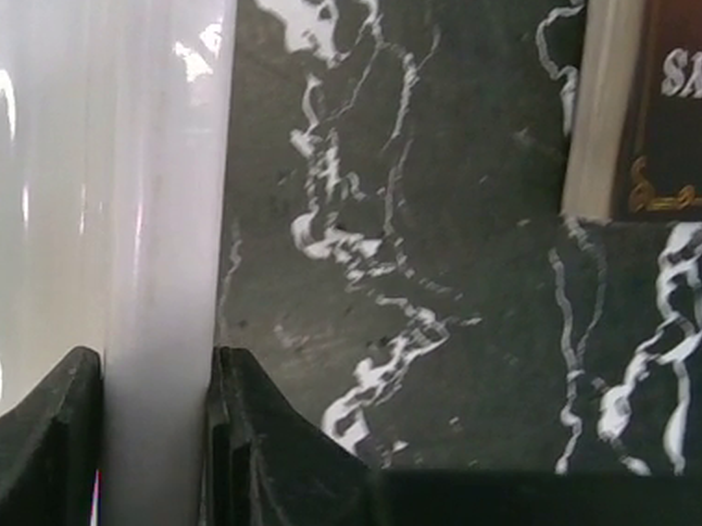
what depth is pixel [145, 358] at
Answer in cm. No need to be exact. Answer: 12
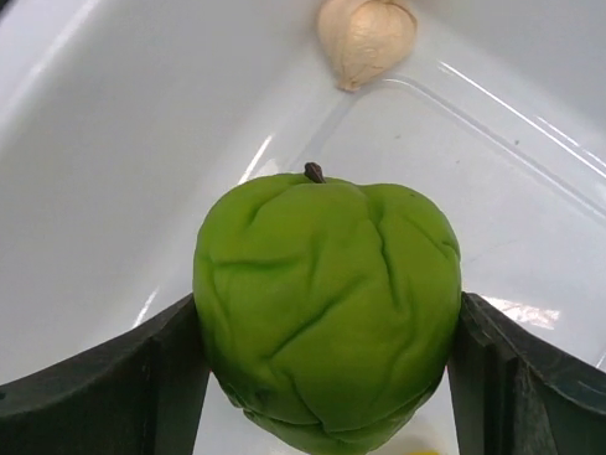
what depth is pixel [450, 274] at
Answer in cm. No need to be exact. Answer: 12
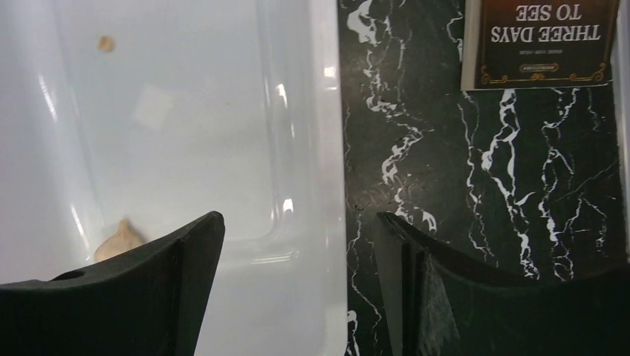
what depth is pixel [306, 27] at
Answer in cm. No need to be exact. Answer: 31
